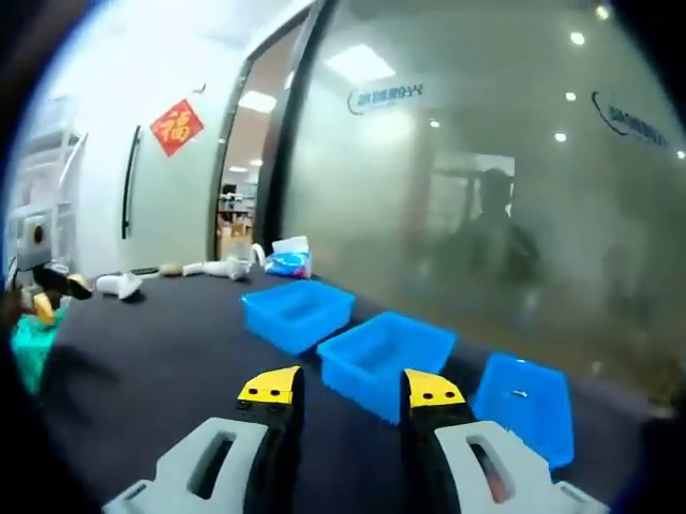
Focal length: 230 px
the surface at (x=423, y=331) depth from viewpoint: 0.312 m
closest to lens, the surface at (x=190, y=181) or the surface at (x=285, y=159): The surface at (x=285, y=159)
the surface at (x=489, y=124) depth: 0.321 m
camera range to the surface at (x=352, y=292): 0.583 m
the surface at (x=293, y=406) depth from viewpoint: 0.071 m
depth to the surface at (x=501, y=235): 0.345 m
